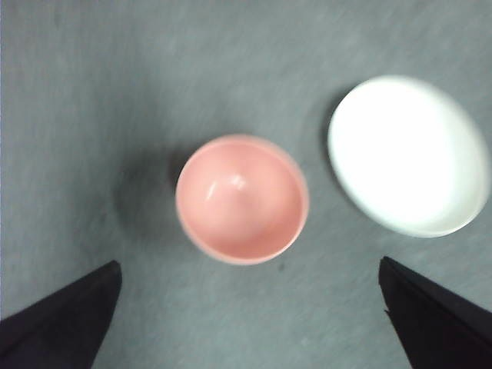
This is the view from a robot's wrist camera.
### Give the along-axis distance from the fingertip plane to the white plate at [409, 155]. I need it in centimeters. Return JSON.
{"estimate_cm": 31.1}

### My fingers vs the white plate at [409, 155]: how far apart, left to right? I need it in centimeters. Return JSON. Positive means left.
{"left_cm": -19.2}

